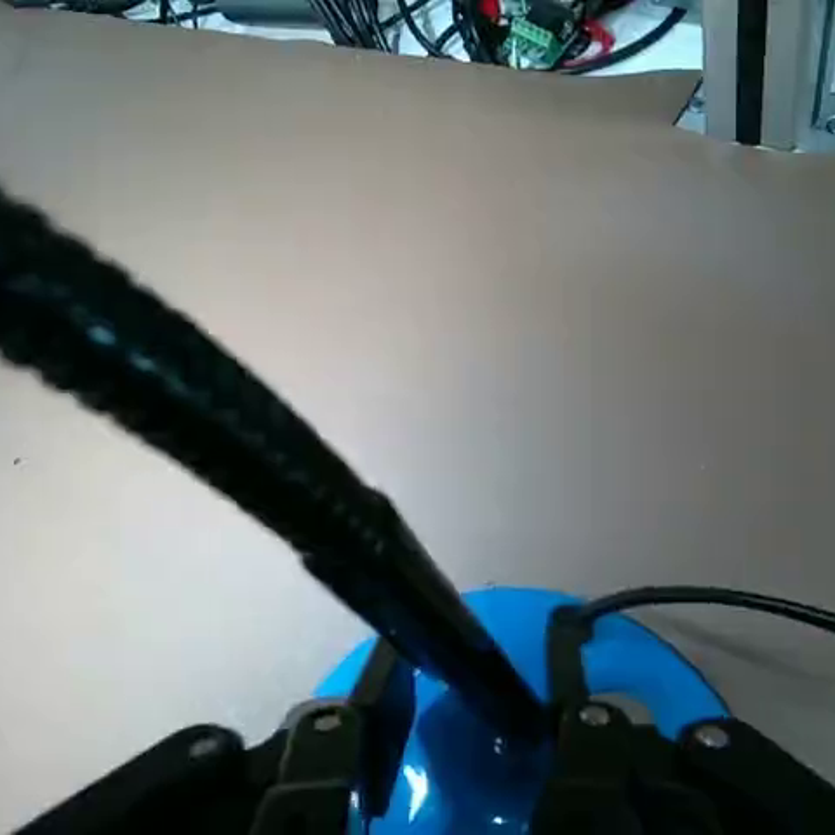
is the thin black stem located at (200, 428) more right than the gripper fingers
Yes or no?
no
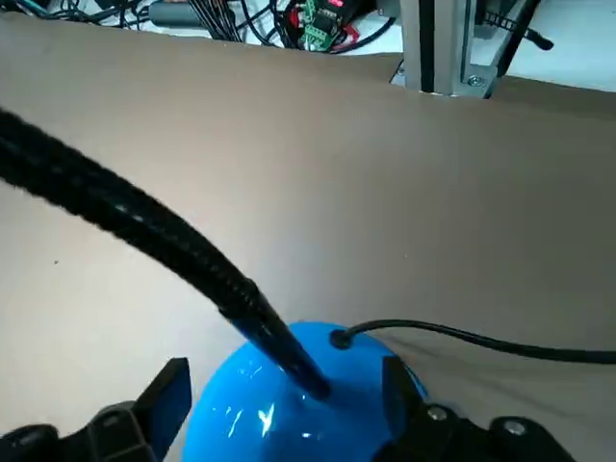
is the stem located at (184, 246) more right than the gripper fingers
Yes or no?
no
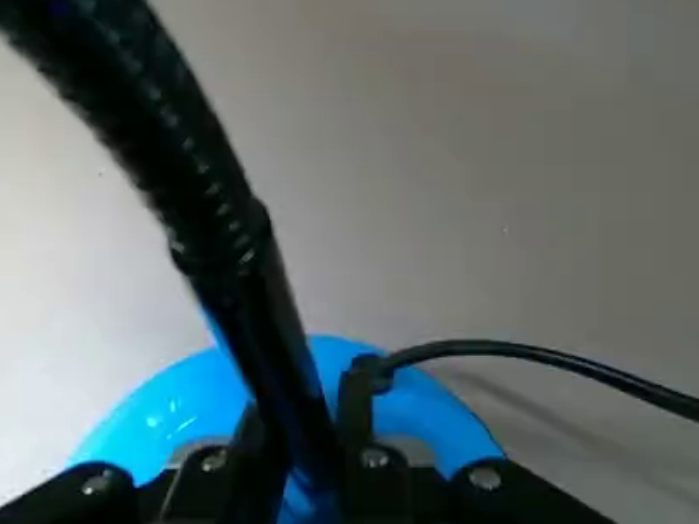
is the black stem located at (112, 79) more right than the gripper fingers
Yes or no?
no
